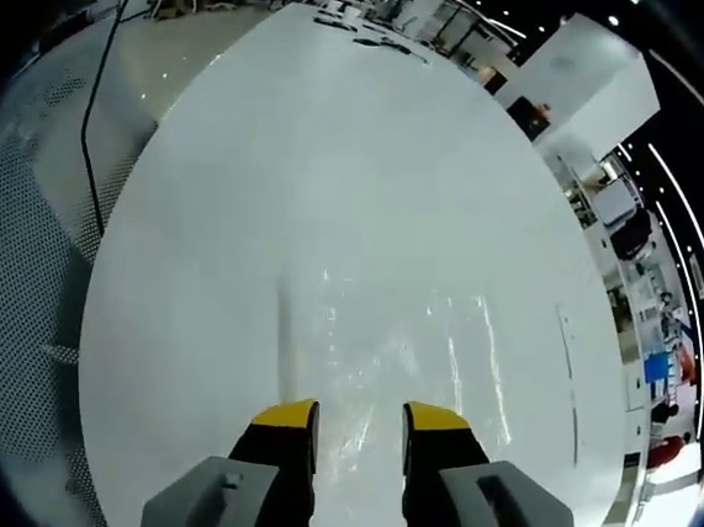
Question: I want to know how far the spot at pixel (358,427) is from the camera. Use cm. Answer in a sentence.
Answer: The spot at pixel (358,427) has a depth from the camera of 14.8 centimeters.

Question: Work out how far the spot at pixel (546,363) is from the camera's viewpoint. Use cm. Answer in a sentence.
Answer: The spot at pixel (546,363) is at a depth of 25.9 centimeters.

Question: The spot at pixel (194,246) further away than the white table near (333,147)?
Answer: no

Question: Where along the depth axis is the spot at pixel (252,115), counting from the camera, in cm? Answer in a sentence.
Answer: Along the camera's viewing axis, the spot at pixel (252,115) is 24.2 centimeters out.

Question: Compute the depth of the spot at pixel (544,344) in camera coordinates. Use cm. Answer in a sentence.
Answer: The spot at pixel (544,344) has a depth from the camera of 27.3 centimeters.

Question: How far away from the viewer does the spot at pixel (527,245) sit, in cm? Answer in a sentence.
Answer: The camera sees the spot at pixel (527,245) at a depth of 36.1 centimeters.

